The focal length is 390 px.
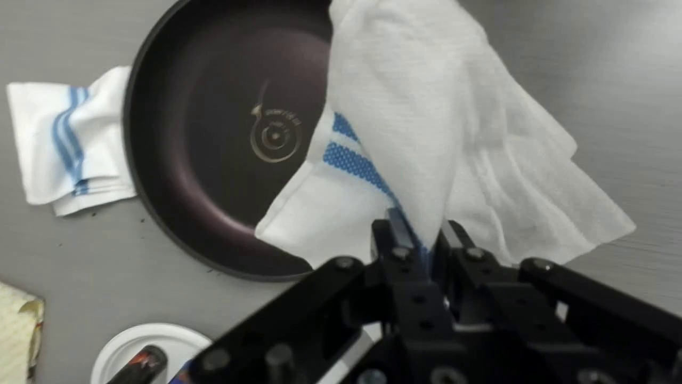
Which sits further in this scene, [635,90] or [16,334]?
[16,334]

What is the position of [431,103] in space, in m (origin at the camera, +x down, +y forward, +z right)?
(-0.035, 0.151, 0.035)

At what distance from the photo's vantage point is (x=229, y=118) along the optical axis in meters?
0.46

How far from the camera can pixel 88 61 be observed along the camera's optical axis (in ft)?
1.54

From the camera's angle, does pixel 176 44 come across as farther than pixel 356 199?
Yes

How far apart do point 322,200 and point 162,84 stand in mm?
350

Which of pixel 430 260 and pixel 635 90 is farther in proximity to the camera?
pixel 635 90

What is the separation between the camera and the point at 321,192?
0.18 m

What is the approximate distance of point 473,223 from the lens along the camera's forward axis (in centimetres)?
17.9

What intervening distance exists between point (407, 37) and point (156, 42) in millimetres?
352

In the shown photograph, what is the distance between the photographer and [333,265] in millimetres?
119

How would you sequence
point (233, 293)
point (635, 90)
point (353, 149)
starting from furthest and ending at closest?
point (233, 293) > point (635, 90) > point (353, 149)

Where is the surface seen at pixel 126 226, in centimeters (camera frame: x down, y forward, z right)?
(4.4, 51.1, -28.2)

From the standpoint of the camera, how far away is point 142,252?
516mm

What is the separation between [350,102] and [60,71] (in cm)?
48.5

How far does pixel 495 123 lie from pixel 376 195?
2.37 inches

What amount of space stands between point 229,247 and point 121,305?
0.20m

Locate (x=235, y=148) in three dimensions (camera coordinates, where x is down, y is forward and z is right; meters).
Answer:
(-0.053, 0.467, -0.128)

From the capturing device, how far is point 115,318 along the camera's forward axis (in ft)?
1.78

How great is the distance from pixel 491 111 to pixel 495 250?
6.3 centimetres

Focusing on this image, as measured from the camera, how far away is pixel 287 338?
89mm

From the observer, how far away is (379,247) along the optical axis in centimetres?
14.1

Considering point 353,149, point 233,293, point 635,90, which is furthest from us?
point 233,293
